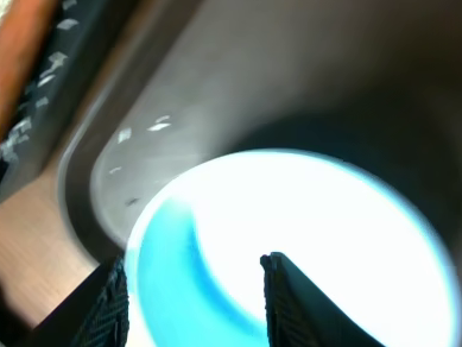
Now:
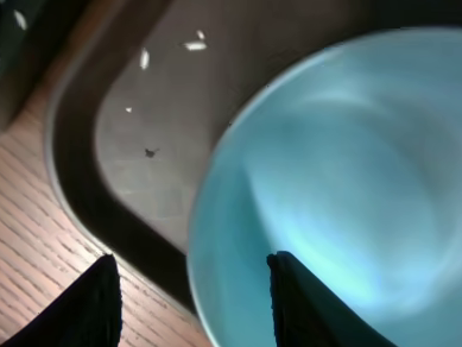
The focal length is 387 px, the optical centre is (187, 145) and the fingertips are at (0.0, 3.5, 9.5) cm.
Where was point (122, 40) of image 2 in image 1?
[108, 120]
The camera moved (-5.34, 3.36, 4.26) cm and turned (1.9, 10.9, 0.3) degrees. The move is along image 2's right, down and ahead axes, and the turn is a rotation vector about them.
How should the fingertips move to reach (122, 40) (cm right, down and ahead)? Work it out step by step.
Match in image 1: (108, 120)
Lens distortion: small
With the camera's turn undone = (108, 120) rotated by (-1.9, -10.9, -0.3) degrees = (27, 132)
Shift in x = 27 − 122 = -95 px
Pixels from centre = 27 − 187 = -160 px
Depth = (focal length × move right − pixels from centre × move ahead) / shift = (387 × (-5.34) − (-160) × 4.26) / (-95) = (-2066.58 − (-681.6)) / (-95) = -1384.98 / (-95) = 14.6 cm
Right of the camera = (x − centre x) × depth / focal length = (122 − 187) × 14.6 / 387 = -2.5 cm
Down from the camera = (y − centre y) × depth / focal length = (40 − 145) × 14.6 / 387 = -4.0 cm
From the fingertips = (right, down, depth) − fingertips = (-2.5, -4.0, 14.6) − (0.0, 3.5, 9.5) = (-2.5, -7.5, 5.1) cm
Is that point where the fingertips would close? no
